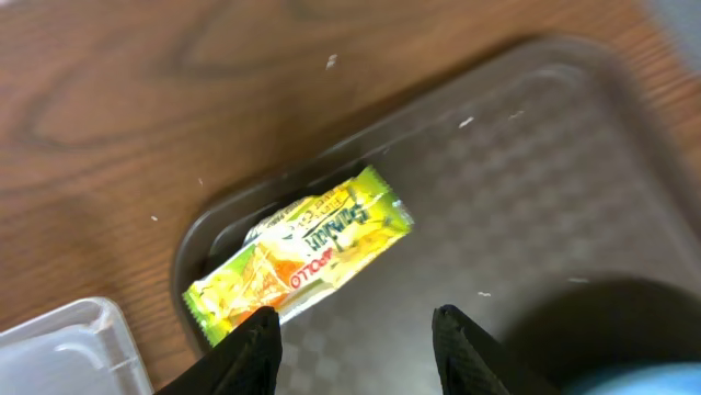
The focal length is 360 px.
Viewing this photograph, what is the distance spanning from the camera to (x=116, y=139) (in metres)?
0.238

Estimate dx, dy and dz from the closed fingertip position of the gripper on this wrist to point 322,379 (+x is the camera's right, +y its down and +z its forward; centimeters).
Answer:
(-1.7, 7.5, 11.9)

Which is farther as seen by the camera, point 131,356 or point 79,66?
point 79,66

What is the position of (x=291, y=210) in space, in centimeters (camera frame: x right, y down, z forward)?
(-3.5, 0.7, 20.5)

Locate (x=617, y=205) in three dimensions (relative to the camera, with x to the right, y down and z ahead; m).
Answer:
(0.161, 0.004, 0.215)

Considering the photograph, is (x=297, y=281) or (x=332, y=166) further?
(x=332, y=166)

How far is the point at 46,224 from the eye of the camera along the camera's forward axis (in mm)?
235

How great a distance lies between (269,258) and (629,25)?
0.269 meters

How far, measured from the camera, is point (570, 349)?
0.683 ft

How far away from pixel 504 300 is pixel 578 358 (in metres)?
0.054

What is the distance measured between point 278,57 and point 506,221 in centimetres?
18.1

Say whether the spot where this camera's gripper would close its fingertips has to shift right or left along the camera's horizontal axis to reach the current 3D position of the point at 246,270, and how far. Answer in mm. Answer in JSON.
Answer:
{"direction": "left", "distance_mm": 59}

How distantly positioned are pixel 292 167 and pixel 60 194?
6.27 inches

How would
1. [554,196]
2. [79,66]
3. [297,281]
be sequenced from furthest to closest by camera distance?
[79,66], [554,196], [297,281]

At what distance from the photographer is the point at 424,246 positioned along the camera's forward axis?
0.219 meters

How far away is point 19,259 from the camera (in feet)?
0.766

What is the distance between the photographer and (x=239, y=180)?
23.0 cm

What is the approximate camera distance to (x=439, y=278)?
21.6cm

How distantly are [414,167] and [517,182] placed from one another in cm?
6.4

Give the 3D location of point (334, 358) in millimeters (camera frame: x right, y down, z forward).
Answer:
(-11, 97, 215)

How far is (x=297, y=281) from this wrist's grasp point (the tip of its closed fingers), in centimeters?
10.6

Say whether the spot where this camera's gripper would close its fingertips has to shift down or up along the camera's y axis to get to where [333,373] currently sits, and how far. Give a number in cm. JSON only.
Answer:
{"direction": "down", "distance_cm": 7.2}

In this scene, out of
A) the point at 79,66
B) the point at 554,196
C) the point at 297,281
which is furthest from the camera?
the point at 79,66

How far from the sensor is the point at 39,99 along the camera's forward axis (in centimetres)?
24.3

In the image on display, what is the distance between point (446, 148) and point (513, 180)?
45 millimetres

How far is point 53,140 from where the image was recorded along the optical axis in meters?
0.240

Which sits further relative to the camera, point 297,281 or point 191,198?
point 191,198
